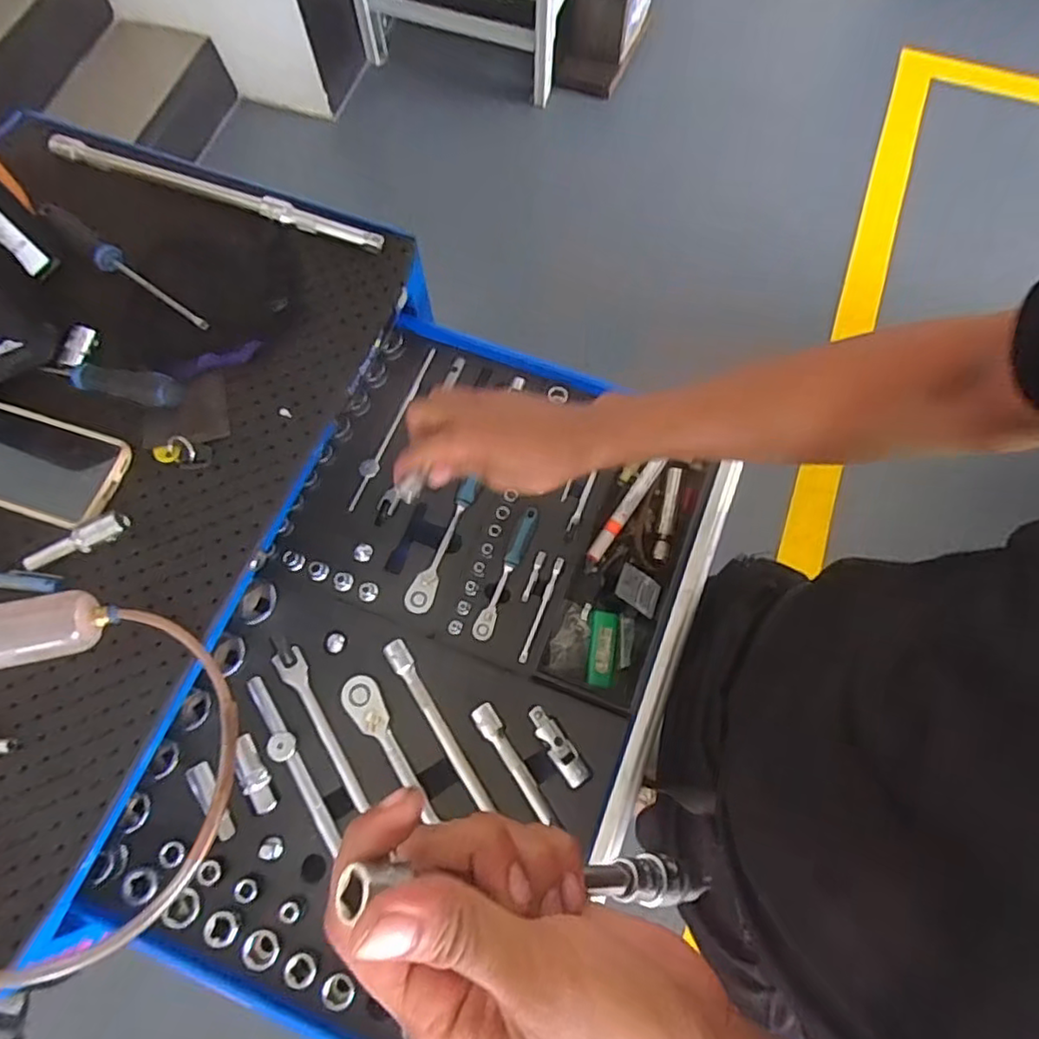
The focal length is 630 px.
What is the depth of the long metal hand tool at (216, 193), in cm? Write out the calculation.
Opposite edges: (48, 142), (383, 244)
Actual size across the line of sight ≈ 34.4 cm
Size in pixels = sqrt((383 - 48)^2 + (244 - 142)^2) = 350 px
Distance from the camera = focal length * actual size / size in pixels = 630 * 34.4 / 350 = 61.9 cm
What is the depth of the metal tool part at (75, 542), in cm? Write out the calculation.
Opposite edges: (21, 568), (129, 519)
Actual size across the line of sight ≈ 9.5 cm
Size in pixels = sqrt((129 - 21)^2 + (568 - 519)^2) = 119 px
Distance from the camera = focal length * actual size / size in pixels = 630 * 9.5 / 119 = 50.3 cm
